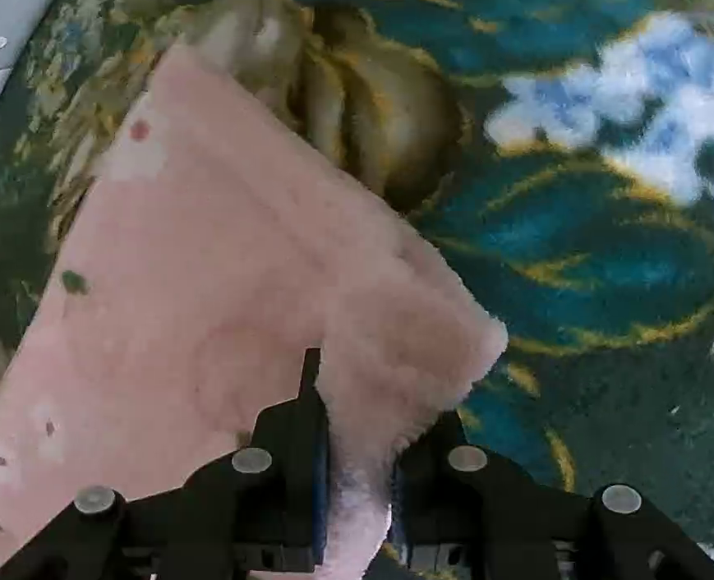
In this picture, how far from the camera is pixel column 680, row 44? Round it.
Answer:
11 cm.
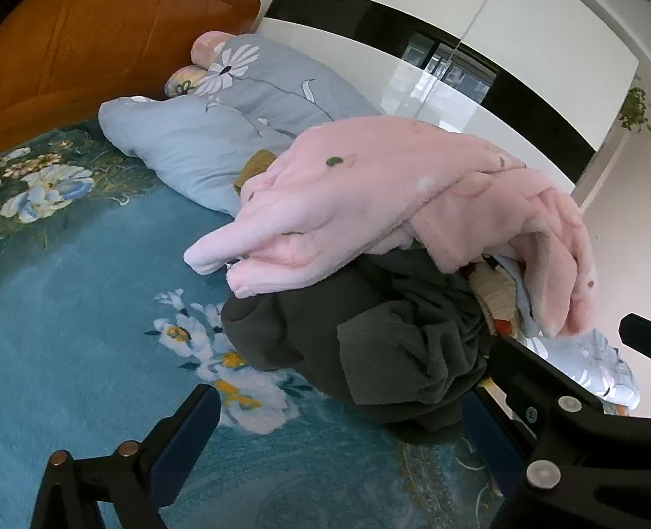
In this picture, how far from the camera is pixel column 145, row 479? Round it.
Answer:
5 cm.
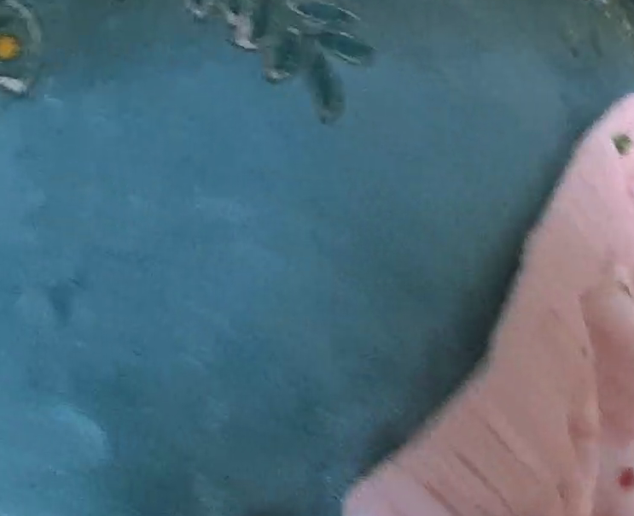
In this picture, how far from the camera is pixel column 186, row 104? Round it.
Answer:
13 cm.
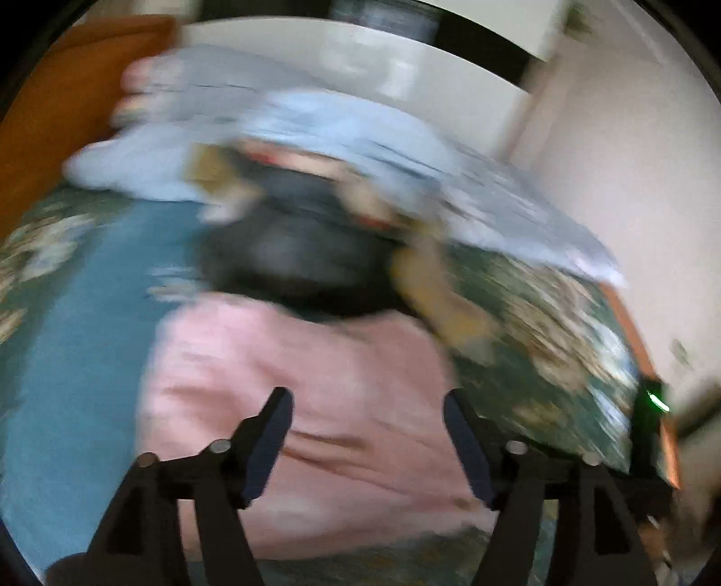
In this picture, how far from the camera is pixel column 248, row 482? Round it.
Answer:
6 cm.
